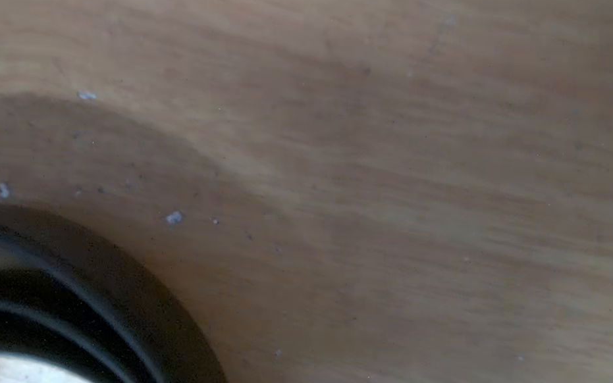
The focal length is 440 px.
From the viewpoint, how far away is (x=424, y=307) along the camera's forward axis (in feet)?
0.395

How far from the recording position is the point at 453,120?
12.1 centimetres

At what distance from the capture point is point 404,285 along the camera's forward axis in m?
0.120

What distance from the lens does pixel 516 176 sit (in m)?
0.124

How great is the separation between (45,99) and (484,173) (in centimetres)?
11.1

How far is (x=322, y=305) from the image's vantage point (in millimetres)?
117

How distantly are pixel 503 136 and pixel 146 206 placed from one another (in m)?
0.088

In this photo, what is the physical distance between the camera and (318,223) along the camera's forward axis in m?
0.117

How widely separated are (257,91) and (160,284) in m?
0.052

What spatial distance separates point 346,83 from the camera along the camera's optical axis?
0.386ft

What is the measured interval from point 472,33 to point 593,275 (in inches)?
2.46

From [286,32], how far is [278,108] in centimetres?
1.7

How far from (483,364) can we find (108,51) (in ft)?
0.397

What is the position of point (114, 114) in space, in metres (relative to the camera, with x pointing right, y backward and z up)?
(-0.049, -0.109, 0.019)

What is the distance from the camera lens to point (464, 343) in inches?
4.80

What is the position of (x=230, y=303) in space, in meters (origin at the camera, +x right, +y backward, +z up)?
(-0.020, -0.113, -0.027)

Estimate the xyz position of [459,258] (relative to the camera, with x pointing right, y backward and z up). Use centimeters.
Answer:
(3.6, -12.2, -1.7)

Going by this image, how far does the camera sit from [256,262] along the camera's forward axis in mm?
114
